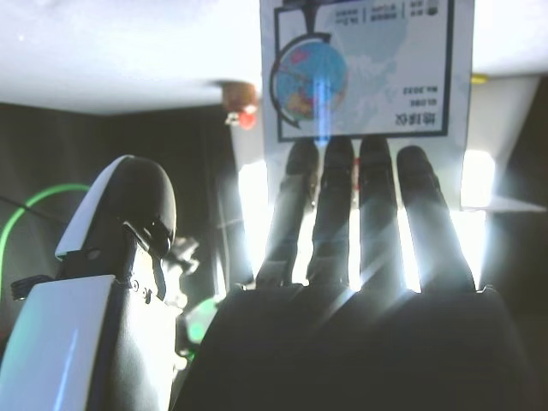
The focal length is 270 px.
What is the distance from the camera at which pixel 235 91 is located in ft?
1.583

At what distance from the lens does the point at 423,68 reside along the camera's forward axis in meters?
0.186

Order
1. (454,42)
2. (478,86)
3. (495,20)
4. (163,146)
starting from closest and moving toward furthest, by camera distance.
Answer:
(454,42) < (495,20) < (478,86) < (163,146)

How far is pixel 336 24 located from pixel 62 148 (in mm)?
756

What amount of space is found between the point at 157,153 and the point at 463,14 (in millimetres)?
781

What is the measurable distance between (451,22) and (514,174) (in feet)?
1.734

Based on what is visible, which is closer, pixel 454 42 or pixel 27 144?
pixel 454 42

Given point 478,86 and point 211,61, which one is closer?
point 211,61

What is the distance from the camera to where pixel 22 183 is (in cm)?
57.9

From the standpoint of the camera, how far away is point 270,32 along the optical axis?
208mm

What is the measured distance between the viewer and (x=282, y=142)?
22.3cm

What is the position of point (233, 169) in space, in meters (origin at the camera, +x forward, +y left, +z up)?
(0.706, 0.152, 0.101)

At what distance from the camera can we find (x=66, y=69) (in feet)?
1.188

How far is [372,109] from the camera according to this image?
0.653 ft

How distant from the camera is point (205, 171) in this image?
0.732 meters

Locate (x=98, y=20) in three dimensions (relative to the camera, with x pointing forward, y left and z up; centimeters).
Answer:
(23.6, 17.7, 17.1)

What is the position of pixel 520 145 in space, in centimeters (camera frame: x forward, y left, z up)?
(53.5, -47.0, 12.7)

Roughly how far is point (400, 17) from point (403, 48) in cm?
2.1

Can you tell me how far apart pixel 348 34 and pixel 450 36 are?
69 mm

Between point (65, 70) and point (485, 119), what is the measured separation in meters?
0.730

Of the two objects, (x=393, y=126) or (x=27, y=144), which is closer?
(x=393, y=126)

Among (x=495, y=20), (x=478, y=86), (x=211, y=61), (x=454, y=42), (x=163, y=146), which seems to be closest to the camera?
(x=454, y=42)

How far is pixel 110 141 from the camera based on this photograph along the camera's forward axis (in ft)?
2.522
